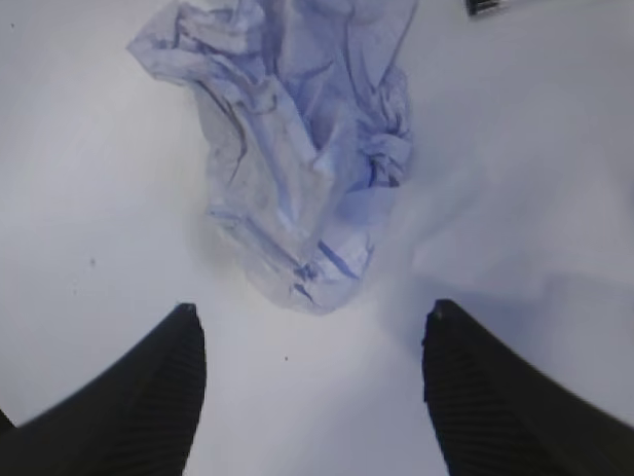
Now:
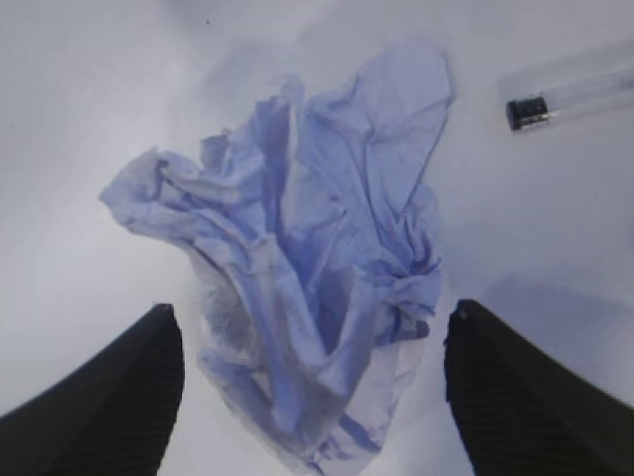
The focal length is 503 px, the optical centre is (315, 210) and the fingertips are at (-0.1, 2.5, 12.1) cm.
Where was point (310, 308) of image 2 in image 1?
[305, 126]
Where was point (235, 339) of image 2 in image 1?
[239, 189]
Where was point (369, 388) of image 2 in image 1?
[349, 227]
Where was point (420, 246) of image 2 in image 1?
[393, 115]
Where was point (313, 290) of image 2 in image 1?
[307, 121]
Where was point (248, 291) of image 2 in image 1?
[253, 126]
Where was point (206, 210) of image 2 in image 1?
[218, 55]
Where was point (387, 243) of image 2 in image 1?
[365, 110]
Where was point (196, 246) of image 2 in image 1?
[209, 88]
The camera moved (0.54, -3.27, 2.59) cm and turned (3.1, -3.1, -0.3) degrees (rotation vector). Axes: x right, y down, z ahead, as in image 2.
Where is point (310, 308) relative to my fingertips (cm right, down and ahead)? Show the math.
Same point in image 1: (305, 126)
Lens distortion: small
Without the rotation = (305, 126) rotated by (-3.1, 3.1, 0.3) degrees = (333, 154)
Shift in y = 154 - 308 = -154 px
Pixels from centre = 154 - 210 = -56 px
Depth = (focal length × move down - pixels from centre × move ahead) / shift = (503 × (-3.27) - (-56) × 2.59) / (-154) = (-1644.81 - (-145.04)) / (-154) = -1499.77 / (-154) = 9.7 cm
Right of the camera = (x - centre x) × depth / focal length = (310 - 315) × 9.7 / 503 = -0.1 cm
Down from the camera = (y - centre y) × depth / focal length = (308 - 210) × 9.7 / 503 = 1.9 cm
From the fingertips = (right, down, depth) - fingertips = (-0.1, 1.9, 9.7) - (-0.1, 2.5, 12.1) = (0.0, -0.6, -2.4) cm
If I closed now, would that point be between the fingertips? maybe
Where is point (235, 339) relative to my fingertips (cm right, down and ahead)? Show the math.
Same point in image 1: (239, 189)
Lens distortion: small
Without the rotation = (239, 189) rotated by (-3.1, 3.1, 0.3) degrees = (267, 216)
Shift in y = 216 - 339 = -123 px
Pixels from centre = 216 - 210 = 6 px
Depth = (focal length × move down - pixels from centre × move ahead) / shift = (503 × (-3.27) - 6 × 2.59) / (-123) = (-1644.81 - 15.54) / (-123) = -1660.35 / (-123) = 13.5 cm
Right of the camera = (x - centre x) × depth / focal length = (235 - 315) × 13.5 / 503 = -2.1 cm
Down from the camera = (y - centre y) × depth / focal length = (339 - 210) × 13.5 / 503 = 3.5 cm
From the fingertips = (right, down, depth) - fingertips = (-2.1, 3.5, 13.5) - (-0.1, 2.5, 12.1) = (-2.0, 1.0, 1.4) cm
If I closed now, would that point be between the fingertips? maybe
